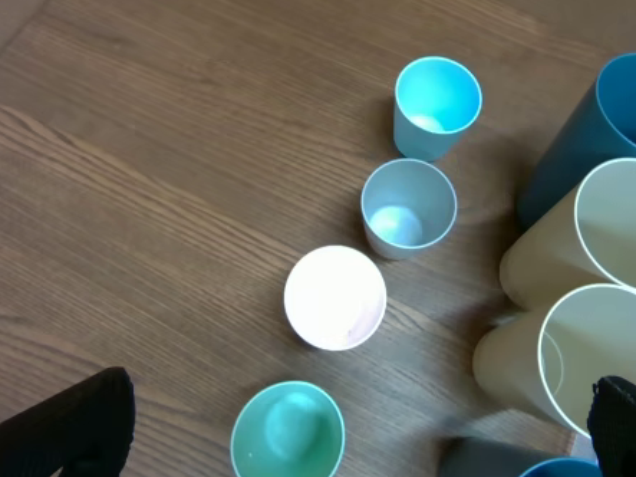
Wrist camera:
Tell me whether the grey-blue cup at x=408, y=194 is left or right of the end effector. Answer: right
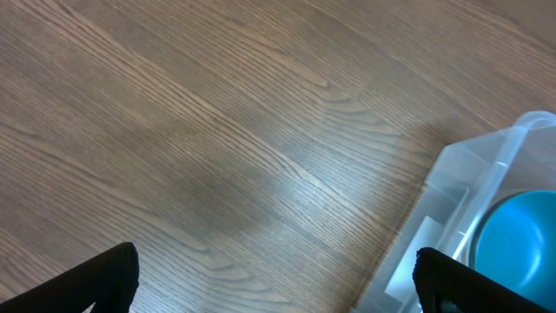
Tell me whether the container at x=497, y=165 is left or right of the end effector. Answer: right
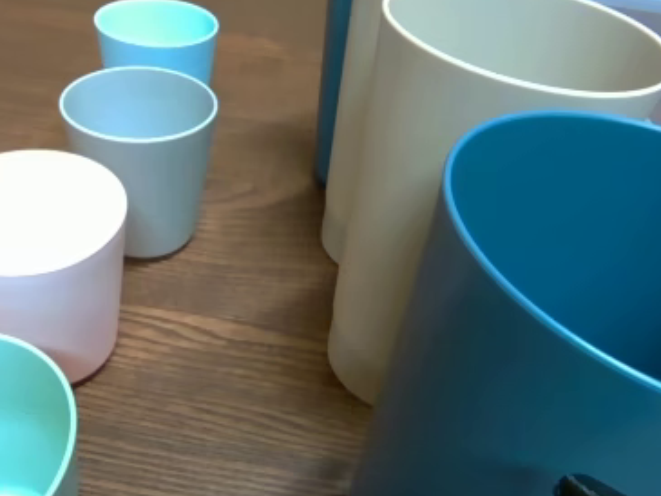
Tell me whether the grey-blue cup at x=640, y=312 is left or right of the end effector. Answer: right
